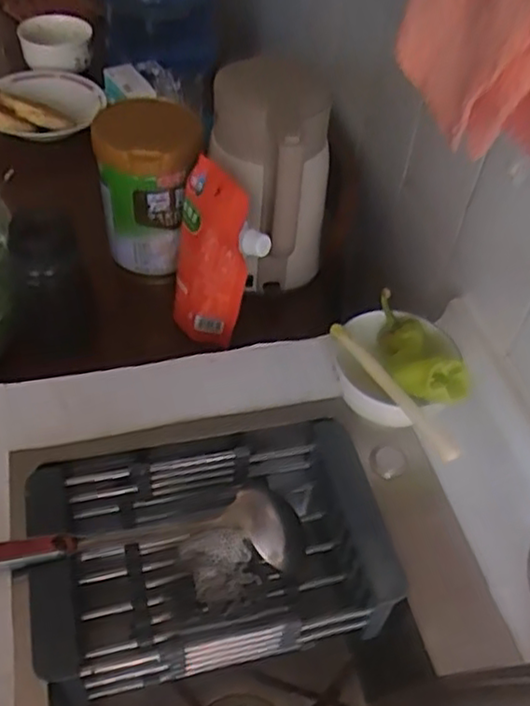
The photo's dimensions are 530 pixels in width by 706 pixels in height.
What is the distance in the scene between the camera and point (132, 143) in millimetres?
840

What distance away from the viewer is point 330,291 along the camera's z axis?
3.457 ft

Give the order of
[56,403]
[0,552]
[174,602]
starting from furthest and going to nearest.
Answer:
1. [56,403]
2. [174,602]
3. [0,552]

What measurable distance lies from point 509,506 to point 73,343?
0.665 m

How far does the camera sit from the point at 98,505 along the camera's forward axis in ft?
2.299

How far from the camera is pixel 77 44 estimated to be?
4.541ft

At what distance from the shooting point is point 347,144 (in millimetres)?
1068

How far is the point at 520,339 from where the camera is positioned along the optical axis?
2.392ft

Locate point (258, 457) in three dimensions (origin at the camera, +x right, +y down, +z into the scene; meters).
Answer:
(-0.007, 0.114, 0.731)

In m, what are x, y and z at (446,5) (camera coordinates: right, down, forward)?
(0.127, -0.243, 0.489)

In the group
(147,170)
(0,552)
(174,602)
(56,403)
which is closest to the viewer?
(0,552)

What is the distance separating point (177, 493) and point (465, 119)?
0.459 m

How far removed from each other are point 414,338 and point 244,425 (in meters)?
0.201

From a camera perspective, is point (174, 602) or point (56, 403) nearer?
point (174, 602)

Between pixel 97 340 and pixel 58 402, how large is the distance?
342 millimetres

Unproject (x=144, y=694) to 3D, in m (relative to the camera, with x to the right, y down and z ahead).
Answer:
(-0.149, 0.421, 0.821)

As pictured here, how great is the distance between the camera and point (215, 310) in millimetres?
838

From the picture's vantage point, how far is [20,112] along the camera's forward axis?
1107 millimetres

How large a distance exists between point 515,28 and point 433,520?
425 millimetres

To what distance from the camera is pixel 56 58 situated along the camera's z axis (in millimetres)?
1292

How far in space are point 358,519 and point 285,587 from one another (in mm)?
103

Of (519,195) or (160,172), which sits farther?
(160,172)
